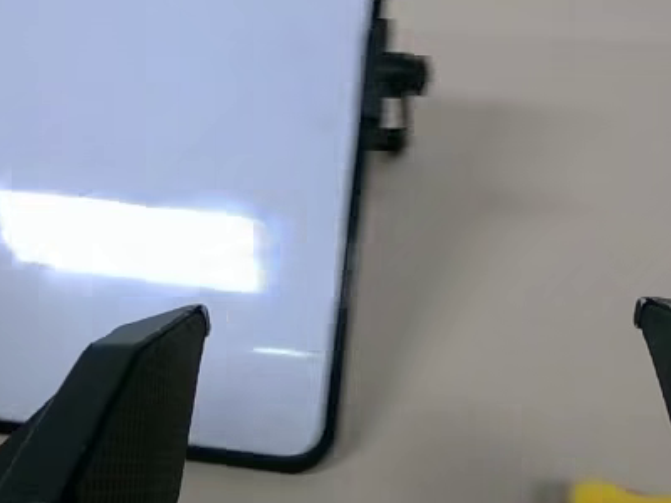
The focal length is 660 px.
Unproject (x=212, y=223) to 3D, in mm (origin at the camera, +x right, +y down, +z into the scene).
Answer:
(-39, -9, 210)

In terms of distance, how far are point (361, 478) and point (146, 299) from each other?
0.085 m

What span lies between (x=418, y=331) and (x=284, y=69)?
0.324 ft

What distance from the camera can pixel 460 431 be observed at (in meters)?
0.201

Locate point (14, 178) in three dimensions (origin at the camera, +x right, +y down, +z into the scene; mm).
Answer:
(-104, -24, 217)

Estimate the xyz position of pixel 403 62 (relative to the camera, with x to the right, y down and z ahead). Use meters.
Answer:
(0.022, -0.062, 0.219)

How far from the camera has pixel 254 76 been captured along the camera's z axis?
21.8 cm

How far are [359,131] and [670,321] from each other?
13.5cm

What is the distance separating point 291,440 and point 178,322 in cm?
11.3

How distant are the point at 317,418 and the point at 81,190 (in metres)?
0.104

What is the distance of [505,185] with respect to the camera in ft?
0.922

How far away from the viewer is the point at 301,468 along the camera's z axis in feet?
0.634

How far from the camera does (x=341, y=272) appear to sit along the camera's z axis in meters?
0.206

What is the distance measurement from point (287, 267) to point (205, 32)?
0.275ft

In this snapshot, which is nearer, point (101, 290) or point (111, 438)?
point (111, 438)

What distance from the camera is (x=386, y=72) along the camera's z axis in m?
0.217

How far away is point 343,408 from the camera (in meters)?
0.203

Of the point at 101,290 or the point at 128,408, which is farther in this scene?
the point at 101,290

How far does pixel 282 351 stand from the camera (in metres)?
0.201

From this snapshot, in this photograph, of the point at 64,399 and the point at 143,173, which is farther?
the point at 143,173

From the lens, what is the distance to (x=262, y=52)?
0.720ft
